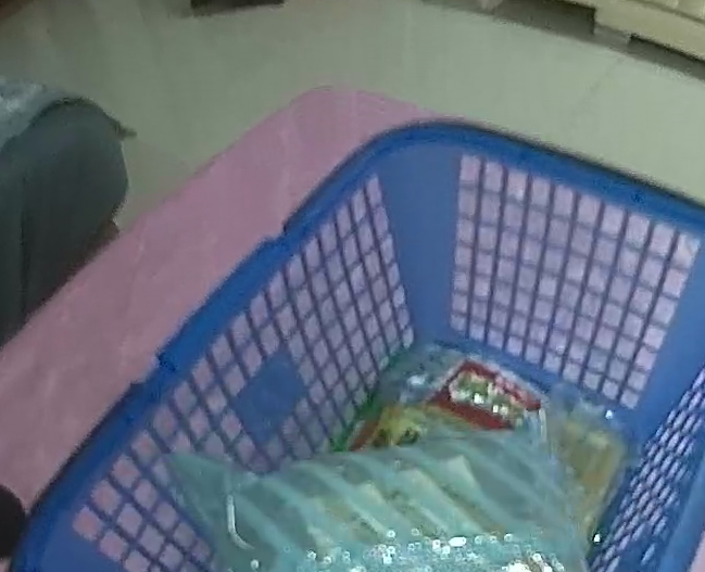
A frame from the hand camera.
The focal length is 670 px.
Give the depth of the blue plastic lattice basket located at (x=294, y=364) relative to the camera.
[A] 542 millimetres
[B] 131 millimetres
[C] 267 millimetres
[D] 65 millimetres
C
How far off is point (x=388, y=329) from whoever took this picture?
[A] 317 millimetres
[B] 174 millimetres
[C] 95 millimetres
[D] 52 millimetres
A
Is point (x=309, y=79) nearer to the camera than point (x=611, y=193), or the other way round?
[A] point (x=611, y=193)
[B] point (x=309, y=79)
A
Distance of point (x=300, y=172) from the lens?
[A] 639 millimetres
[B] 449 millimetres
B
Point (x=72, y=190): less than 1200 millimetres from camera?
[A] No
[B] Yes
B
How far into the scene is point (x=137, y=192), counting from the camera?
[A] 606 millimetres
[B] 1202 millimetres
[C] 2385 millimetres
B
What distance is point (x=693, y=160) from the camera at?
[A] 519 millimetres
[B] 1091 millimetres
B
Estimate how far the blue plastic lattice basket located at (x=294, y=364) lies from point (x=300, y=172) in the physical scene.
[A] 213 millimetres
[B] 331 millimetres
A
